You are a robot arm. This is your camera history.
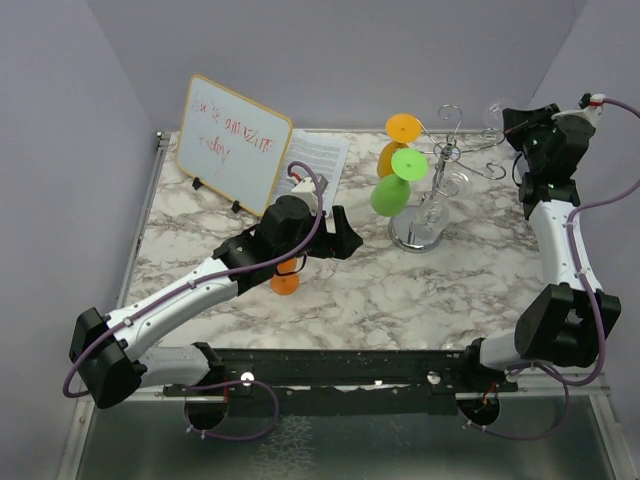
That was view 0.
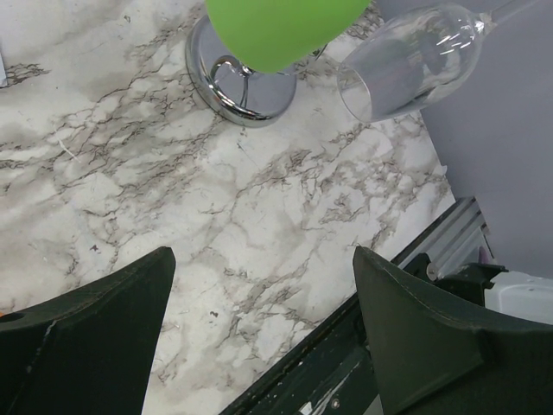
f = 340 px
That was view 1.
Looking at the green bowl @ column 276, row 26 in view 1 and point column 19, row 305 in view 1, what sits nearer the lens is the green bowl @ column 276, row 26 in view 1.
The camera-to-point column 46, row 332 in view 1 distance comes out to 7 centimeters.
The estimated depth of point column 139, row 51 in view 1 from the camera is 36 centimeters.
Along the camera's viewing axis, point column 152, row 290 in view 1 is 12 centimeters out.
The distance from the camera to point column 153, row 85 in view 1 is 36 centimeters.
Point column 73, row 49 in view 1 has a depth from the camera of 33 centimeters.
